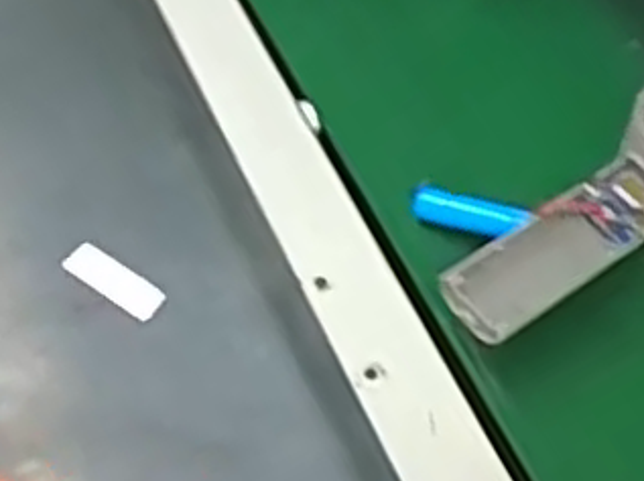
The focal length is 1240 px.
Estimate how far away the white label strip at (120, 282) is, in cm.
52.8
